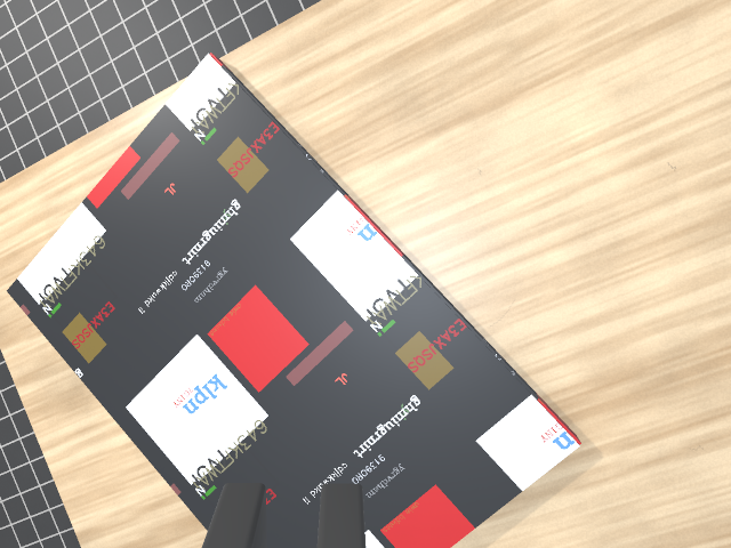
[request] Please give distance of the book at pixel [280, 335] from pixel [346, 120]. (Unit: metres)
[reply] 0.098 metres.
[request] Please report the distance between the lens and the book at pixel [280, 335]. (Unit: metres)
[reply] 0.210 metres.
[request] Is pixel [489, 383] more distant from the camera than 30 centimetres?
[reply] No.
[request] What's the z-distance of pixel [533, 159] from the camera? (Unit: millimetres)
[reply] 195 millimetres.
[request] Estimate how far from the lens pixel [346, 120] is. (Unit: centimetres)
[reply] 20.9 centimetres.
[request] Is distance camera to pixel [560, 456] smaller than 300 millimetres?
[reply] Yes.
